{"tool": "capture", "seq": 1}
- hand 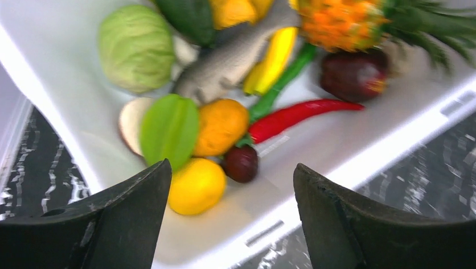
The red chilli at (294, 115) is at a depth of 33 centimetres.
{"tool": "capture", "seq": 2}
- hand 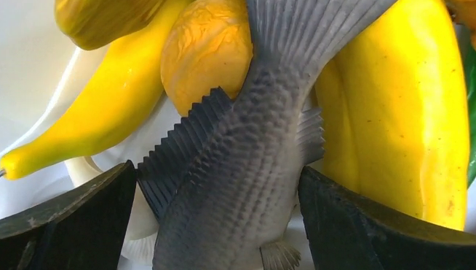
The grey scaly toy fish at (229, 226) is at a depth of 12 centimetres.
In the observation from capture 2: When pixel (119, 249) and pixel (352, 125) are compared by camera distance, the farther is pixel (119, 249).
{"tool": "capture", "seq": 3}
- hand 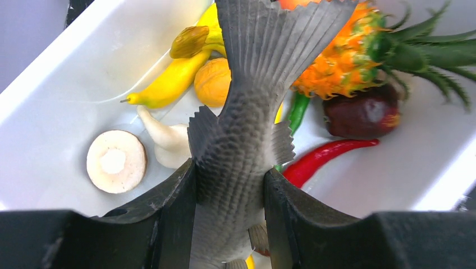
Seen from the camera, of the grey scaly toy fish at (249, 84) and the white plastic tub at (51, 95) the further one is the white plastic tub.
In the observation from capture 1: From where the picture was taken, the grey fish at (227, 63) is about 30 centimetres away.
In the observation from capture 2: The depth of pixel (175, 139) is 12 centimetres.
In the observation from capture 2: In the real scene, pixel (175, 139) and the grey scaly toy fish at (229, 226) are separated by 4 centimetres, point to point.
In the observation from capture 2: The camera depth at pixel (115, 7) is 10 centimetres.
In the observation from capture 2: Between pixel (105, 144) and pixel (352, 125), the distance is 12 centimetres.
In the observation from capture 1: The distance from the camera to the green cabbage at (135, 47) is 25 centimetres.
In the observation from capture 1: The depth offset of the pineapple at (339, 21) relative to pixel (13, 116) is -8 centimetres.
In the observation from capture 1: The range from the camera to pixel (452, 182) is 37 centimetres.
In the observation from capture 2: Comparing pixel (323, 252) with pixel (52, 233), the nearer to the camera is pixel (52, 233).
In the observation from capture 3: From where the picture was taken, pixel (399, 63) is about 22 centimetres away.
